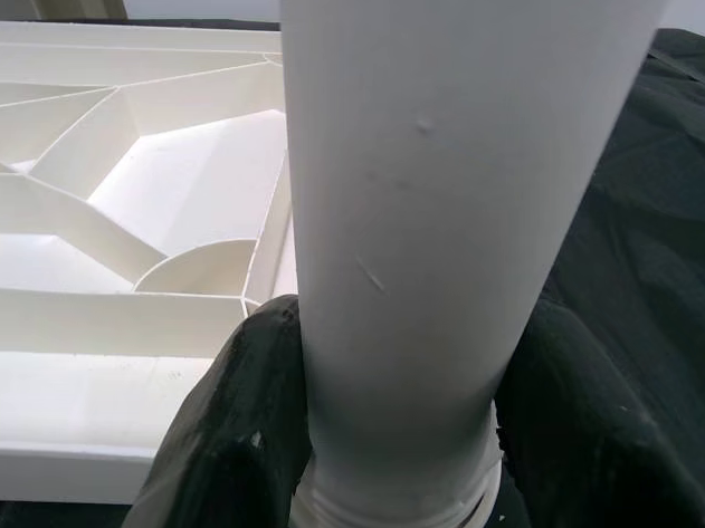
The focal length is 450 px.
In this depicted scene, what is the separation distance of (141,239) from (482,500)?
151mm

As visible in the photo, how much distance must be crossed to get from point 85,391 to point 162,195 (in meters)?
0.110

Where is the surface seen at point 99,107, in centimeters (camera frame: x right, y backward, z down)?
(-13.9, -24.7, -8.6)

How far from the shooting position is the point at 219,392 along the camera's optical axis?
0.064 m

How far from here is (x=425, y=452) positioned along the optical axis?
0.074 m

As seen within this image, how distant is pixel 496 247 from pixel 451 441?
0.037 metres

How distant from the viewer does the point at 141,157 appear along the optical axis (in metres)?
0.252

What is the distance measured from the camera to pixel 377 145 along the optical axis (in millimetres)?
51

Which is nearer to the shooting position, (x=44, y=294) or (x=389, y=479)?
(x=389, y=479)

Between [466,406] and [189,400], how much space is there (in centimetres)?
4.2

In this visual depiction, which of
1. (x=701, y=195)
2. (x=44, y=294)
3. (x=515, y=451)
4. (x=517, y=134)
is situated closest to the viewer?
(x=517, y=134)

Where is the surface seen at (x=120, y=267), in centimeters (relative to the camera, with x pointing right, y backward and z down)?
(-9.2, -17.8, 0.1)

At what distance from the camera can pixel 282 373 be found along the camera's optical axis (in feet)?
0.222

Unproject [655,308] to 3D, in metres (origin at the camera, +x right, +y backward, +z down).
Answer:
(0.121, -0.180, 0.018)

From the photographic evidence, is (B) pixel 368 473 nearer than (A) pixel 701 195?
Yes

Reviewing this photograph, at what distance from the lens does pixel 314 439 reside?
0.261 ft

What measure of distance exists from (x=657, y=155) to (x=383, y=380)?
0.282m

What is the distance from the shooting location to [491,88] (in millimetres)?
47

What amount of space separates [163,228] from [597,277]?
19.2cm

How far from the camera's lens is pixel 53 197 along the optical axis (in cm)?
19.0

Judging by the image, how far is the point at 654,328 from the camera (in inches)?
6.80

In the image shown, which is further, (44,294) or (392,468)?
(44,294)

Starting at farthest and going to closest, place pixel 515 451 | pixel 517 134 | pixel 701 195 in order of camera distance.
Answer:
pixel 701 195
pixel 515 451
pixel 517 134
